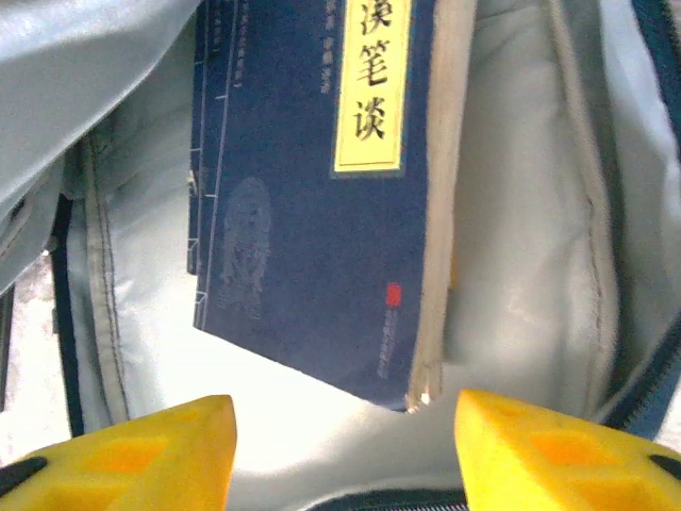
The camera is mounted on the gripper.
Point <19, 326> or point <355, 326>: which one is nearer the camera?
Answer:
point <355, 326>
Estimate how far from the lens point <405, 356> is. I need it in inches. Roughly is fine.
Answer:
5
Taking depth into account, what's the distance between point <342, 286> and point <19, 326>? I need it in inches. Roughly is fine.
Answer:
18
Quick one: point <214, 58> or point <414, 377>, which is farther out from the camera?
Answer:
point <214, 58>
